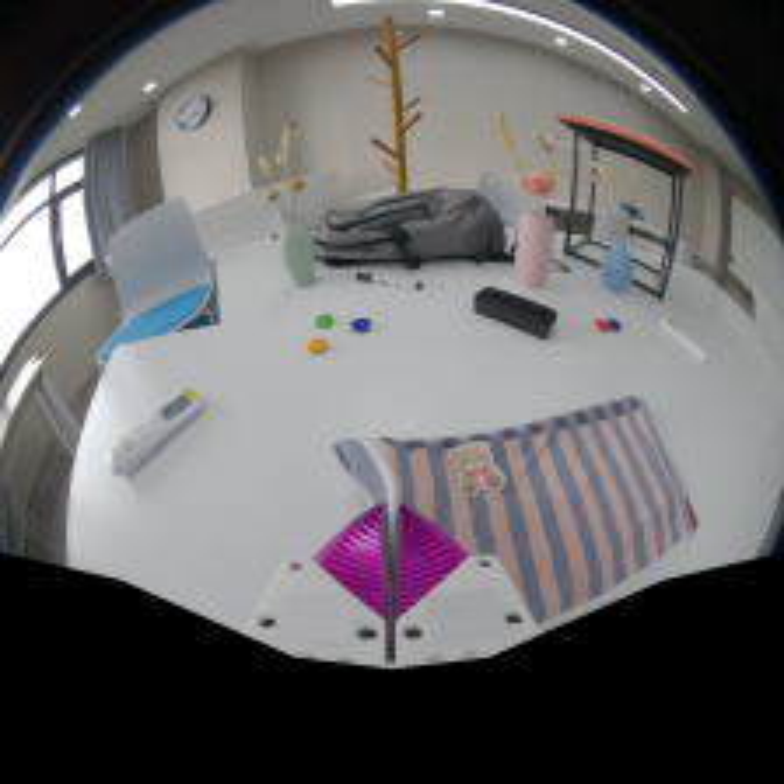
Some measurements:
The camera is 0.233 m above the table.
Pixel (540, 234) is 0.117 m above the table.
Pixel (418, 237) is 0.072 m above the table.
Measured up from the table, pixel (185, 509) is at 0.000 m.
